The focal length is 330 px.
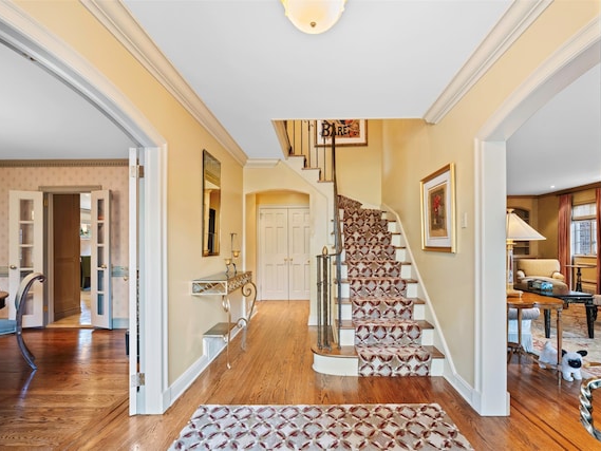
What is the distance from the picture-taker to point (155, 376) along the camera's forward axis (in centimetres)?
241

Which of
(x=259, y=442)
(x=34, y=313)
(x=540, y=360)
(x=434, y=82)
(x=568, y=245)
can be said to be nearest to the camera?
(x=259, y=442)

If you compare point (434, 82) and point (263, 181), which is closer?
point (434, 82)

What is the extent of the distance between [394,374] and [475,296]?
1166 millimetres

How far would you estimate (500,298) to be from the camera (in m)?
2.36

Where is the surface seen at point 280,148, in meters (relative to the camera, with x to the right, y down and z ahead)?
(-0.28, -1.07, 4.55)

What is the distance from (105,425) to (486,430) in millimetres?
2604

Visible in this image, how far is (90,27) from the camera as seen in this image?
172cm

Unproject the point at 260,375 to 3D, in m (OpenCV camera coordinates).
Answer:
(-0.38, 1.43, 3.11)

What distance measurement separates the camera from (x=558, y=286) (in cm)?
505

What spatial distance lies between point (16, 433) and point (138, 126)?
2221 millimetres

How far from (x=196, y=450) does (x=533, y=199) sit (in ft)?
35.0

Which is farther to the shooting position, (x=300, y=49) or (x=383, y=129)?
(x=383, y=129)

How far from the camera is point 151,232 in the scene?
2439 mm

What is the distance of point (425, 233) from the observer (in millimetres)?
3552

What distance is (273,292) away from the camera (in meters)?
7.00

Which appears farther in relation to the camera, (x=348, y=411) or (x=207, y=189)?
(x=207, y=189)

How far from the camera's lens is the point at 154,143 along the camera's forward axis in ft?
7.85

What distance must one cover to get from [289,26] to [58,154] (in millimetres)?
4499

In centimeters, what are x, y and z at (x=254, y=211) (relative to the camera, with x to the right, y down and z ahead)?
(-96, -28, 674)

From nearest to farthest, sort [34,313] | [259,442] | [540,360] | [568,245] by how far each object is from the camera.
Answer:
[259,442]
[540,360]
[34,313]
[568,245]

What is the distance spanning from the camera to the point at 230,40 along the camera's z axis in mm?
2020

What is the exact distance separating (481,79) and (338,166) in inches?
152
